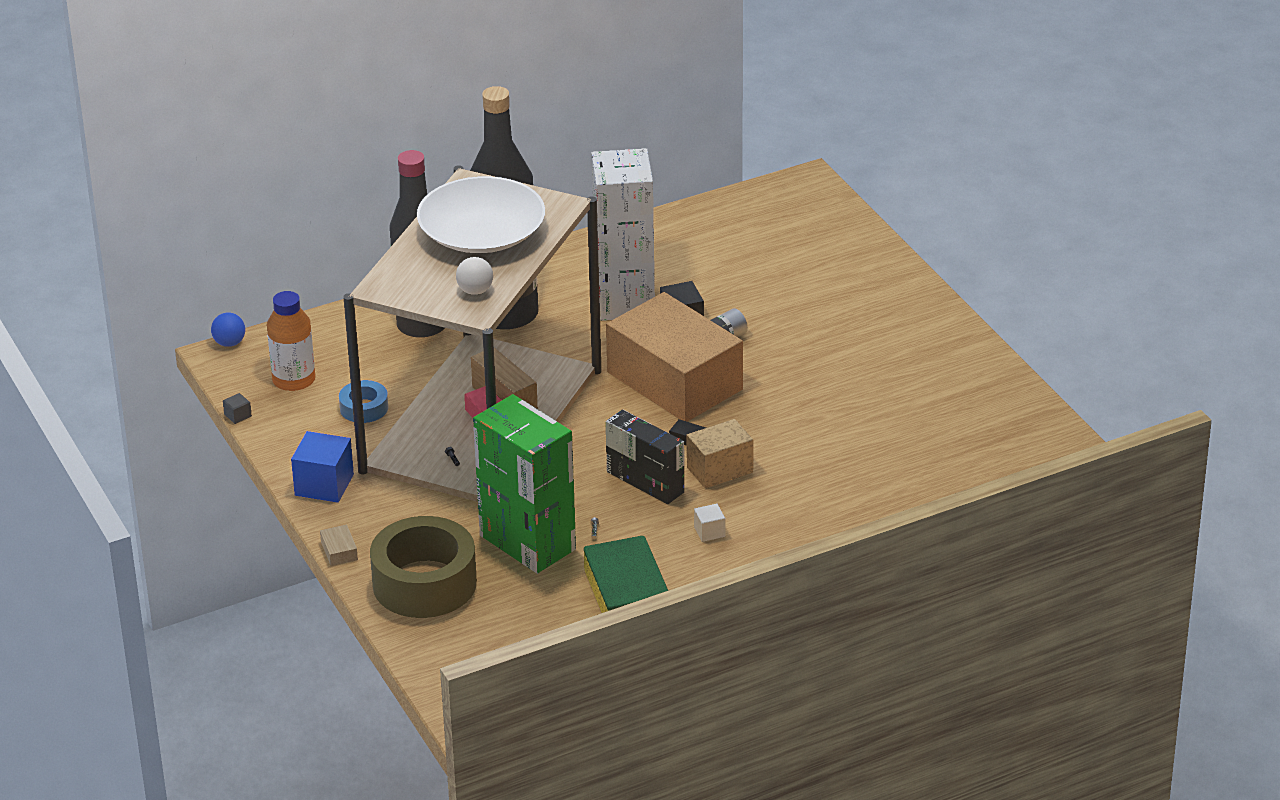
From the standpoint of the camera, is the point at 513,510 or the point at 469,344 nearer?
the point at 513,510

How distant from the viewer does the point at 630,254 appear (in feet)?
12.79

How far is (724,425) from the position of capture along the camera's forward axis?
12.183 feet

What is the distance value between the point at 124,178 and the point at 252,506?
56.2cm

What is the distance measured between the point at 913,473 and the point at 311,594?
3.609 ft

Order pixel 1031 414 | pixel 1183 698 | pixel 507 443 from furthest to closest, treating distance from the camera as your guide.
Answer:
pixel 1183 698, pixel 1031 414, pixel 507 443

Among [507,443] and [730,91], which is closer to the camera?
[507,443]

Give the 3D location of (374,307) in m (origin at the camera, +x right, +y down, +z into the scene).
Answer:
(-0.282, -0.098, 3.584)

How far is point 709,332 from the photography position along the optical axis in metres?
3.81

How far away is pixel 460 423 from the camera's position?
378.6 centimetres

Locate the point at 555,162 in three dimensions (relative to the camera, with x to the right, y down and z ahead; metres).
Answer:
(-0.109, -0.305, 4.333)

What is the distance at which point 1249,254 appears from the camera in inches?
200.96

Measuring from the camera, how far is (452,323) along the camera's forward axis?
11.651ft

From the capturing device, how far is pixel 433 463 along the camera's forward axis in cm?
372.9

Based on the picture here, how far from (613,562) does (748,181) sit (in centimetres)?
78.6

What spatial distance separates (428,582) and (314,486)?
0.24 m

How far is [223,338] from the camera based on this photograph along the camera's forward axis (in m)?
3.90
